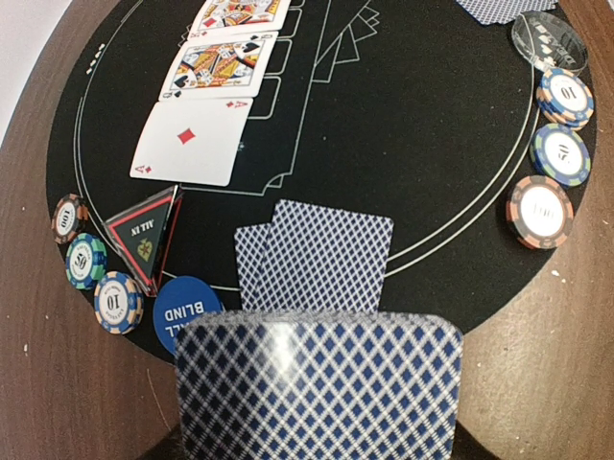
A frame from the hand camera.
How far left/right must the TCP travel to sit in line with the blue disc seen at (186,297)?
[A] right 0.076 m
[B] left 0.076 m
[B] left 0.076 m

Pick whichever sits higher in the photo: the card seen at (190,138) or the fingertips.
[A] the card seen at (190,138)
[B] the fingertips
[A] the card seen at (190,138)

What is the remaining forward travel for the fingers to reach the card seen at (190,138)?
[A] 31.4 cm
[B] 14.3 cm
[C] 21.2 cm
[B] 14.3 cm

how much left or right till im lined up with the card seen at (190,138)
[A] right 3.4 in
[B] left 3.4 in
[B] left 3.4 in

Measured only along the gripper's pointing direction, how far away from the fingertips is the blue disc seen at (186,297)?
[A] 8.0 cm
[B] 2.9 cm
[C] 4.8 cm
[A] 8.0 cm

